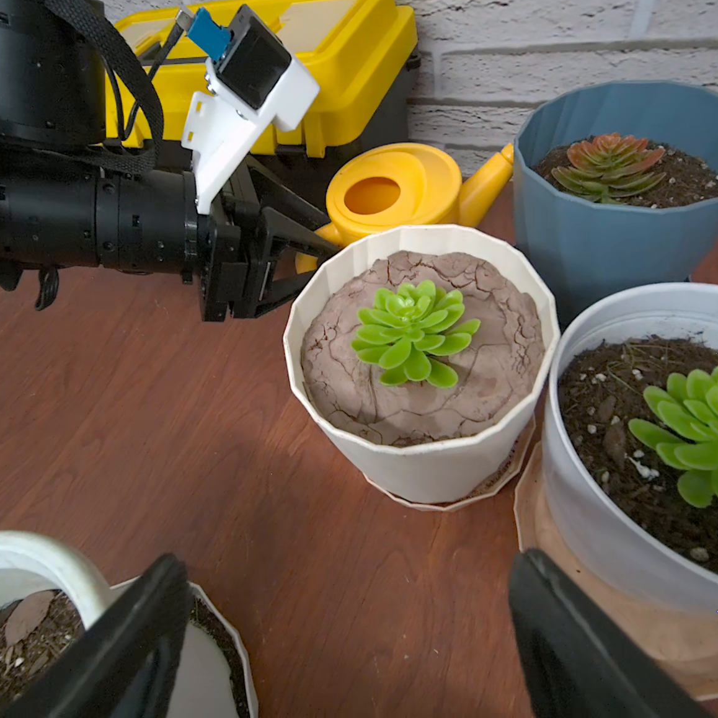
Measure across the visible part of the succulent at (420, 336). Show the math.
Physical size ~ 5.8 cm
Edge pixels: (357, 316), (461, 350)
Size in the image = sqrt((461 - 357)**2 + (350 - 316)**2) = 109 px
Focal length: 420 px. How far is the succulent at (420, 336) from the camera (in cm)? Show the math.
Distance = focal length * physical size / size in the image = 420 * 5.8 / 109 = 22.3 cm
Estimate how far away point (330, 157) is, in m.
0.326
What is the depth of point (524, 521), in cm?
25.8
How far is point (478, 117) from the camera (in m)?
0.462
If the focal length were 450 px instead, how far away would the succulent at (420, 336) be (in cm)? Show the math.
Distance = focal length * physical size / size in the image = 450 * 5.8 / 109 = 23.9 cm
